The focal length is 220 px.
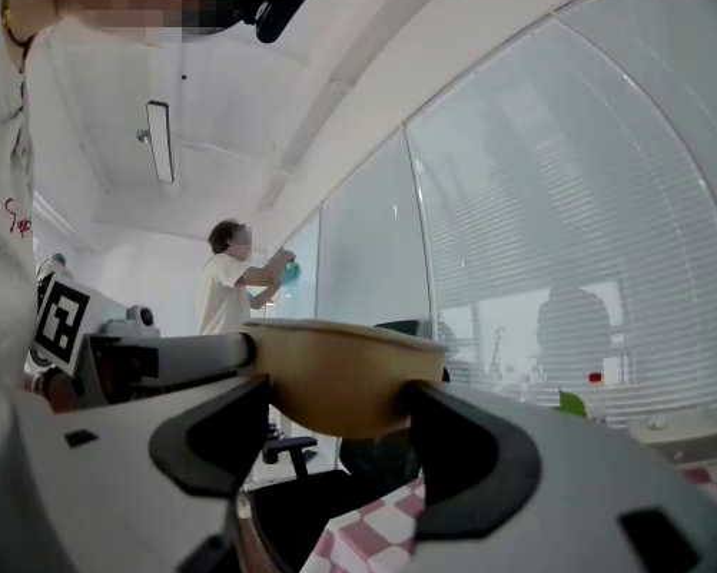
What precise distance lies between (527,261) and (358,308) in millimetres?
907

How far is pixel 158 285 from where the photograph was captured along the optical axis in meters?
2.348

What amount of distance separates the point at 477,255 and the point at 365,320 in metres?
0.696

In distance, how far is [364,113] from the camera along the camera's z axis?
1.435 metres

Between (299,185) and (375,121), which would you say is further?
(299,185)

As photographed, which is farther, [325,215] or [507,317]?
[325,215]

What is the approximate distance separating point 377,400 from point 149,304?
3.592 m

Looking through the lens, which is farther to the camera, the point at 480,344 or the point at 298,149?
the point at 298,149

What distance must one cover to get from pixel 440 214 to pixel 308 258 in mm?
1360

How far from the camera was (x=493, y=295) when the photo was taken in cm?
69.9

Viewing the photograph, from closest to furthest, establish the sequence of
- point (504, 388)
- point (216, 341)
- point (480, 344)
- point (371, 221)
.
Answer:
point (216, 341)
point (504, 388)
point (480, 344)
point (371, 221)

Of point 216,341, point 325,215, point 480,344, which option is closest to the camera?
point 216,341

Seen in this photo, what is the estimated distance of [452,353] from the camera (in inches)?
31.53

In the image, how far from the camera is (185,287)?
8.432 feet

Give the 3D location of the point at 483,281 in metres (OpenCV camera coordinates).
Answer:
(0.454, -0.015, 0.733)

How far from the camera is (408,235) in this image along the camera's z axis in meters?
1.036

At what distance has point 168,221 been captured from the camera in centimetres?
250.7

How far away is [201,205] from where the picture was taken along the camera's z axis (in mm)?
2793

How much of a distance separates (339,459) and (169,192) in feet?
12.754

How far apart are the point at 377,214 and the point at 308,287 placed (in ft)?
3.191

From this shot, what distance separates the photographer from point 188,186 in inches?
97.25

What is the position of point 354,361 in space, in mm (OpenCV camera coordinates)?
(-2, 29, 82)

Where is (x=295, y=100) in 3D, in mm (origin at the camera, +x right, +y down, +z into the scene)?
(-603, -1825, 1666)
